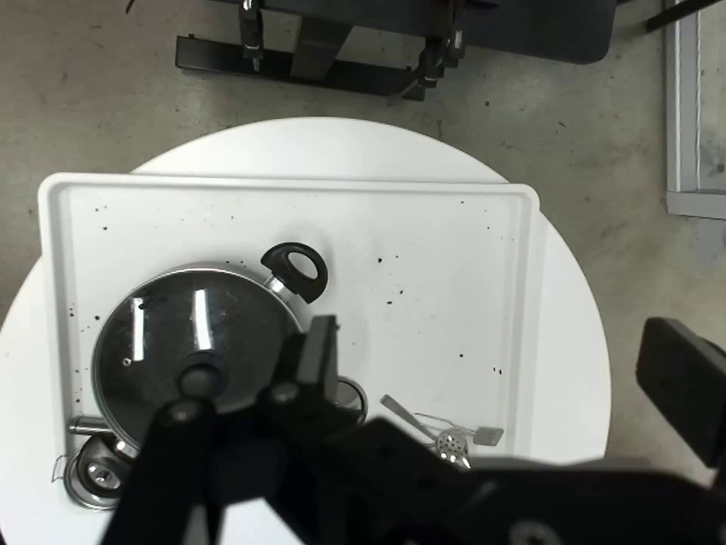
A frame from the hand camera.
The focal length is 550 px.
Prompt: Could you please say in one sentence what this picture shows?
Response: It is a view from above of a white tray on a round white table, with cookware and a few metal utensils on it and dark gripper parts in the foreground.

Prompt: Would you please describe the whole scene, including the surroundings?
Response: A round white table stands on a worn grey-brown floor, with a rectangular white tray on top that is scattered with small dark specks. Cookware and shiny metal kitchen items sit on the left and along the near side of the tray, partly hidden by dark, blurry gripper parts. Dark metal equipment can be seen beyond the table, and there is a pale metal frame off to the right.

Prompt: The spot at (466, 204) — depth in centimeters?
Response: 80.7 cm

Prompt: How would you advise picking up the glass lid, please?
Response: Please grip it by the black knob in its centre and lift it straight up.

